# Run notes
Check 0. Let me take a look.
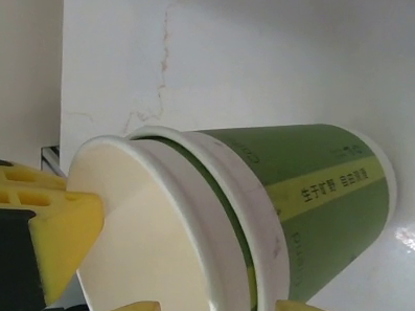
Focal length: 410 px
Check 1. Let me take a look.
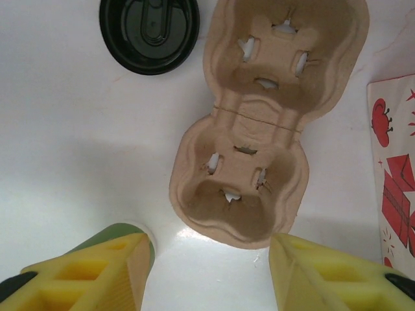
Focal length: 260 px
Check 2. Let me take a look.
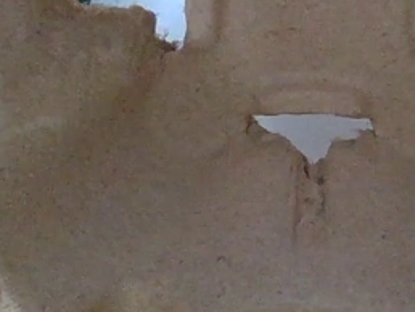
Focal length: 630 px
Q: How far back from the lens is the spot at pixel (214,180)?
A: 10.4 centimeters.
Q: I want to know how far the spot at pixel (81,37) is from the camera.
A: 9.3 centimeters.
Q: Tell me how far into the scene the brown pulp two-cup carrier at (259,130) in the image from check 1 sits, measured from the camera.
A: 19.6 centimeters.
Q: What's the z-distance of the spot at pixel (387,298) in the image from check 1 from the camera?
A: 5.6 centimeters.
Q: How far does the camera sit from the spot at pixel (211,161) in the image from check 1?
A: 25.2 centimeters.
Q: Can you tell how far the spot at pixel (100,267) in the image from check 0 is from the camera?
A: 15.7 centimeters.
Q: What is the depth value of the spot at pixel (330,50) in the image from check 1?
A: 18.3 centimeters.
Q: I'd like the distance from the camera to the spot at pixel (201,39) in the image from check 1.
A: 23.5 centimeters.
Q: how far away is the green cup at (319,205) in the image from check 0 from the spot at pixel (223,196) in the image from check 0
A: 4.3 centimeters.
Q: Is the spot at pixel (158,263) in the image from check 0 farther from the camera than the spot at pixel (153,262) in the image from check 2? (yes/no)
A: Yes.
